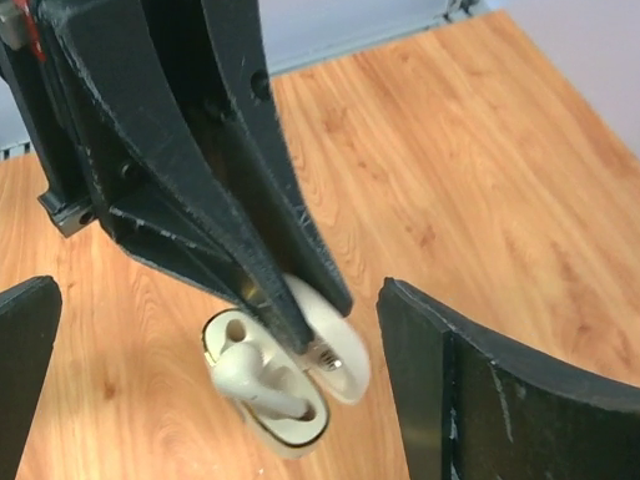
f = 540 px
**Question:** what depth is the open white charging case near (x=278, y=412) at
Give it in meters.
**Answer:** I'd say 0.16 meters.

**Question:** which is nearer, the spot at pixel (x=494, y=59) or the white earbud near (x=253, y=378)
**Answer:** The white earbud near (x=253, y=378), by the look of it.

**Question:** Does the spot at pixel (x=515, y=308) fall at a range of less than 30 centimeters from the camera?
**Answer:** No.

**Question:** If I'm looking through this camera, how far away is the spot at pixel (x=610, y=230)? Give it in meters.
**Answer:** The spot at pixel (x=610, y=230) sits about 0.57 meters away.

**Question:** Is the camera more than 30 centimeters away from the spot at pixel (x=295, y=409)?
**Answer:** No.

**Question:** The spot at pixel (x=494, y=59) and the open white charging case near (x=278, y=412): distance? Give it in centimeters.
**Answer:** I get 65 centimeters.

